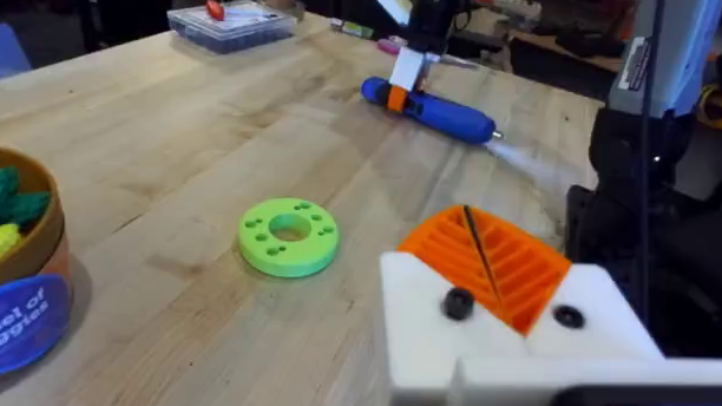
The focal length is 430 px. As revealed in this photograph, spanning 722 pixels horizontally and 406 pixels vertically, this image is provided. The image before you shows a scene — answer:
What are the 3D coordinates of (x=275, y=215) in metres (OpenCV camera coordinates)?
(-0.078, 0.011, 0.393)

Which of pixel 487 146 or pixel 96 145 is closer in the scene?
pixel 96 145

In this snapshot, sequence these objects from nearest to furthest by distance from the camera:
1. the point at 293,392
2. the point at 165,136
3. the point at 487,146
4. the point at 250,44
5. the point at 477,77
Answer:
the point at 293,392 → the point at 165,136 → the point at 487,146 → the point at 250,44 → the point at 477,77

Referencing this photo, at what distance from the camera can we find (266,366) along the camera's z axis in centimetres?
29.7

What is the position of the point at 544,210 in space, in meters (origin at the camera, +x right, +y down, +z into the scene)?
(0.218, 0.009, 0.510)

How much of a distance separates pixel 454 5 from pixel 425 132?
0.553 ft

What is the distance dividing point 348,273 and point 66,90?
445mm

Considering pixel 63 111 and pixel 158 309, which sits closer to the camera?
pixel 158 309

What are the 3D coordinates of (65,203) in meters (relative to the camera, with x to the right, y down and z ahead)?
(-0.267, 0.001, 0.388)

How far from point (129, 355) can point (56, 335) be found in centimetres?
4.6

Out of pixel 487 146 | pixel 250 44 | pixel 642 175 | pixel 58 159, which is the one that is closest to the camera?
pixel 642 175

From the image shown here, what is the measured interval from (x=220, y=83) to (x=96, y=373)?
1.498ft

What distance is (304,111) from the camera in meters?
0.604

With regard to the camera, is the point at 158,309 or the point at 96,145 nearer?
the point at 158,309

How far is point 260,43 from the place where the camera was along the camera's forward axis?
2.535 feet

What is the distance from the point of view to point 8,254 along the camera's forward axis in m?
0.217

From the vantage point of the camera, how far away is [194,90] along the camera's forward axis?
599 millimetres

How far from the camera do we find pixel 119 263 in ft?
1.130

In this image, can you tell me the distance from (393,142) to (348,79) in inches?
7.85

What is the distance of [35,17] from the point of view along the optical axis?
9.202 ft

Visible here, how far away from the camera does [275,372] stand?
294 mm

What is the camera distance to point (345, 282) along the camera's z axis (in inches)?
14.53

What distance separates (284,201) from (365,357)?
0.167 metres
